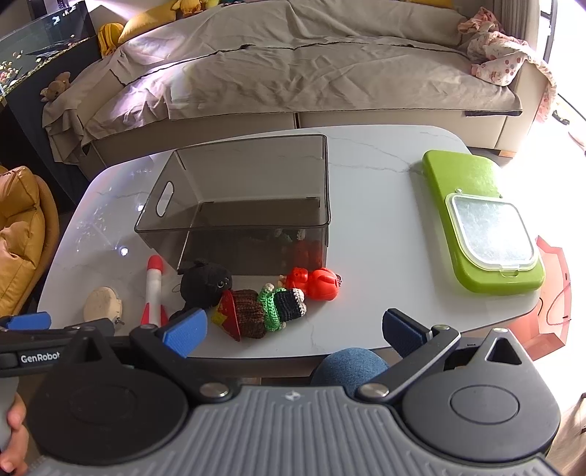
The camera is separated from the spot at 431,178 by 52.9 cm.
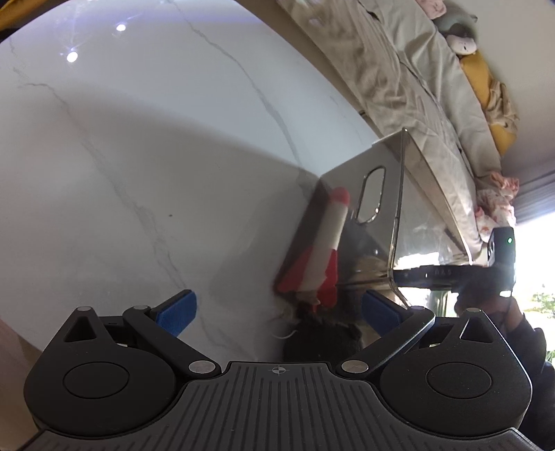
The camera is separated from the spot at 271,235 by 28.9 cm.
